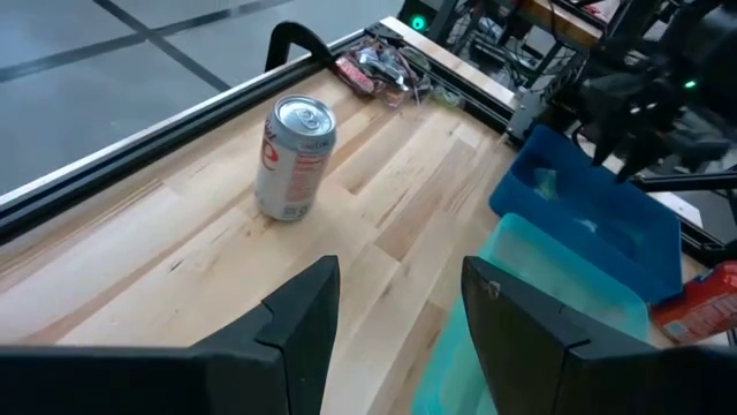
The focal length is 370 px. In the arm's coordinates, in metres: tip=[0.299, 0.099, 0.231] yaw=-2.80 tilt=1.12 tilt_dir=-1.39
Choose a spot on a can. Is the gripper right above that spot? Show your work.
Can: at (297, 143)
Spot straight below the gripper: below the image
Gap right in the image ≈ -0.039 m
Gap up in the image ≈ 0.198 m
Image right, in the arm's axes = (cos(yaw), sin(yaw)) = (cos(-2.80), sin(-2.80)) = (-0.942, -0.335)
Image up, in the arm's axes = (-sin(yaw), cos(yaw)) = (0.335, -0.942)
Move = gap right × image right + gap up × image up = -0.039 × (-0.942, -0.335) + 0.198 × (0.335, -0.942) = (0.103, -0.173) m
Goal = tip + move = (0.299, 0.099) + (0.103, -0.173) = (0.402, -0.074) m
Length of the move = √(0.103² + (-0.173)²) = 0.201 m
Lined up (within 0.02 m)? 0.201 ≥ 0.02, so no
